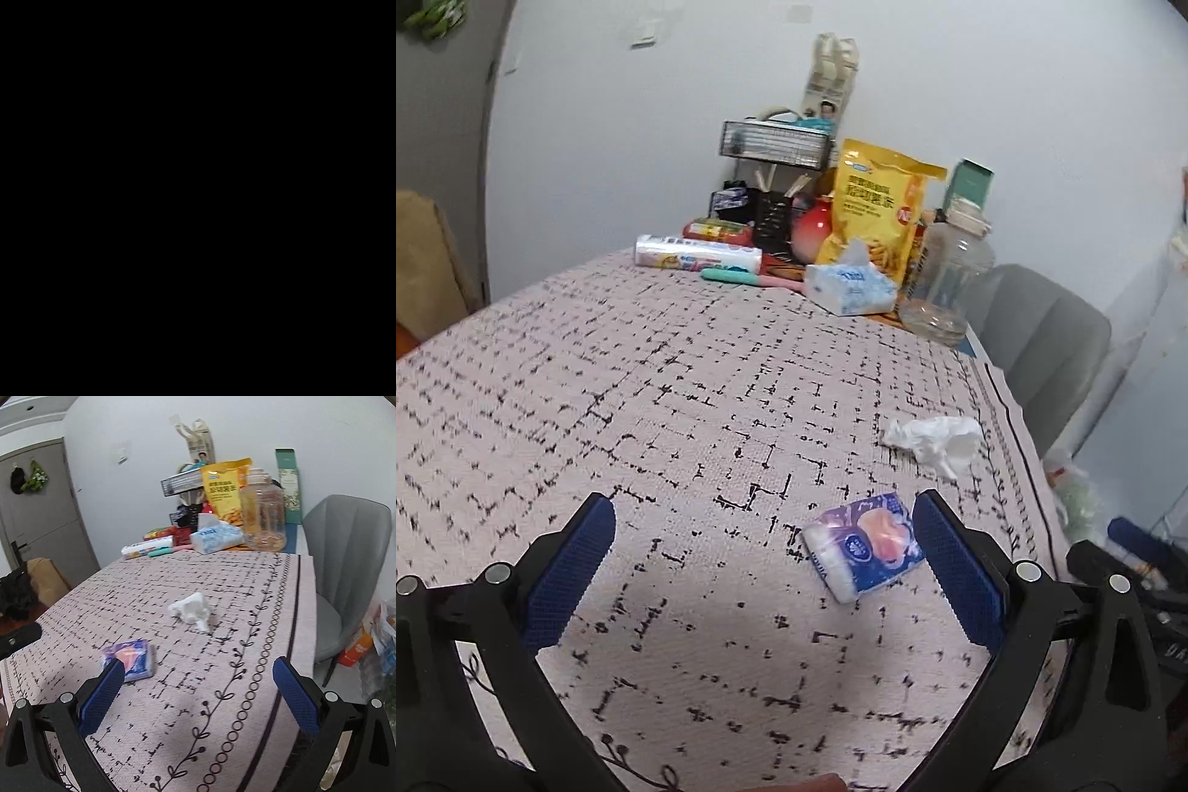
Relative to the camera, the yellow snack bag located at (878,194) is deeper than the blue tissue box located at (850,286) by 112 mm.
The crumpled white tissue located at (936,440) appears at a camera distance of 282 mm.
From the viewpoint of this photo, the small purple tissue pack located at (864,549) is 205 mm away.
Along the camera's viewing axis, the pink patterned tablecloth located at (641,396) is 294 mm out.
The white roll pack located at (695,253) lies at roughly 536 mm from the camera.
